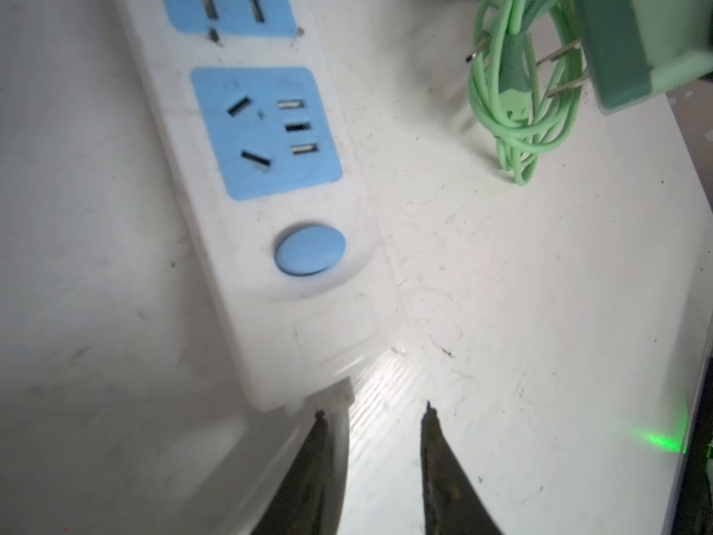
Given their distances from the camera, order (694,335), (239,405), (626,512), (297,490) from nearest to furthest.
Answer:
(297,490) → (239,405) → (626,512) → (694,335)

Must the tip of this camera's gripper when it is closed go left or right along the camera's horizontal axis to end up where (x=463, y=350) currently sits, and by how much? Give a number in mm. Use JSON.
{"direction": "right", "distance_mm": 47}

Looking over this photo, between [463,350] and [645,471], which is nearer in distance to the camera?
[463,350]

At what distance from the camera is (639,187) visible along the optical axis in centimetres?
24.1

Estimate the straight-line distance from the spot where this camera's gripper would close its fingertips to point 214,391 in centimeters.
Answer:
5.1

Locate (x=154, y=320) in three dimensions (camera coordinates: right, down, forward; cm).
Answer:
(-5.9, 1.5, 9.3)

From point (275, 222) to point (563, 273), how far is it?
0.18m

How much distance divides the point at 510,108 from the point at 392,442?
0.14 m

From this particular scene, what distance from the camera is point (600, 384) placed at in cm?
19.0

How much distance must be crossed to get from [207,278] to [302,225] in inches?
1.08

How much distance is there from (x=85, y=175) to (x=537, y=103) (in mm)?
176

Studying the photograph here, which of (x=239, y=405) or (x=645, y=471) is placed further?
(x=645, y=471)

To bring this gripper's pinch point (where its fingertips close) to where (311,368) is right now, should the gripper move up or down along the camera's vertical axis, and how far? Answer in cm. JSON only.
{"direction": "up", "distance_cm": 2.3}

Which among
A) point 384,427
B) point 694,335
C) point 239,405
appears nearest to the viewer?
point 239,405

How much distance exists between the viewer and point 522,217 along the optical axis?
17.0cm

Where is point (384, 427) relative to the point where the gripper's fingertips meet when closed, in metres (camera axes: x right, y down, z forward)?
(0.007, 0.012, 0.028)

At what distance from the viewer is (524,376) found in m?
0.16

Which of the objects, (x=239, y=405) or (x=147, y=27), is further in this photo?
(x=239, y=405)

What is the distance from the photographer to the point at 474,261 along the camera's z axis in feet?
0.49

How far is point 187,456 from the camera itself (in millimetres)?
94

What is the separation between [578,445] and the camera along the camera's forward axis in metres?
0.17

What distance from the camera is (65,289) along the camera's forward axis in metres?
0.09

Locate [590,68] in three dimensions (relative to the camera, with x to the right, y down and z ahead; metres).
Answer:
(0.079, -0.062, 0.095)

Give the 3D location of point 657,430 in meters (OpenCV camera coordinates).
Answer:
(0.228, 0.115, 0.216)

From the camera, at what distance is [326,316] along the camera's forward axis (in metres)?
0.09

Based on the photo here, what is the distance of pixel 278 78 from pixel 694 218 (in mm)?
426

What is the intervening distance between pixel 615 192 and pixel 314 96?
251mm
